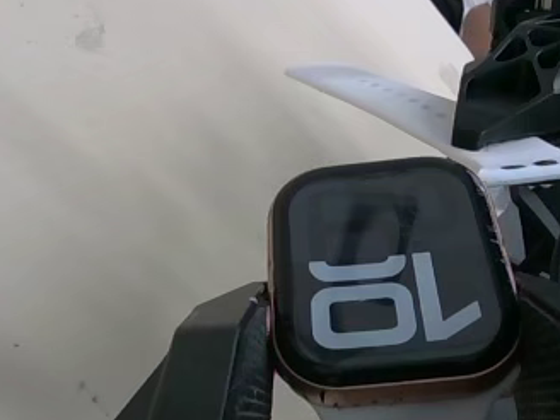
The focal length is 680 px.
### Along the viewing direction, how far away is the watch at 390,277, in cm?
The watch at 390,277 has a depth from the camera of 9 cm.

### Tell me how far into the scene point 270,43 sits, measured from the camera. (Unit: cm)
The distance between the lens and point 270,43 is 30 cm.

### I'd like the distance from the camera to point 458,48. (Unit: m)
The distance from the camera to point 458,48 is 0.52 m.

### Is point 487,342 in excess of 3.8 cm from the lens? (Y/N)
Y

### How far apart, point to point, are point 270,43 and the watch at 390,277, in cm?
As the crow flies, point 270,43 to the watch at 390,277 is 22 cm.

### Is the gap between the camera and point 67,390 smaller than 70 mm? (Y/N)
N

